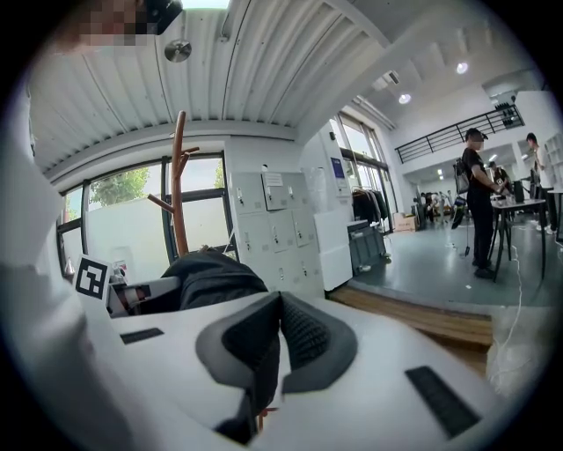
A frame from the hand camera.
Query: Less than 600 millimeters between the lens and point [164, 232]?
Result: No
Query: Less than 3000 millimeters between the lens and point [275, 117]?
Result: Yes
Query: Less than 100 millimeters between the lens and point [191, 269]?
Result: No
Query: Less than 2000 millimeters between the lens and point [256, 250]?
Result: Yes
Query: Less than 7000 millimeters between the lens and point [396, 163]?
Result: Yes
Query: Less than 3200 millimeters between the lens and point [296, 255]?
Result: Yes
